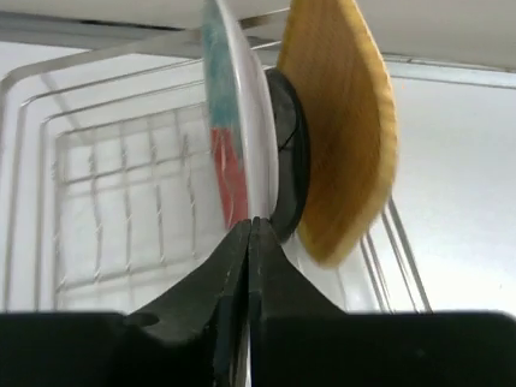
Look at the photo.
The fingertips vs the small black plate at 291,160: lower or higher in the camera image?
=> In the camera image, the fingertips appear lower than the small black plate at 291,160.
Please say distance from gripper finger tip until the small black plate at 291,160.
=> Around 19 centimeters to the small black plate at 291,160.
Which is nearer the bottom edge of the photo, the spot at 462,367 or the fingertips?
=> The spot at 462,367 is nearer the bottom of the photo than the fingertips.
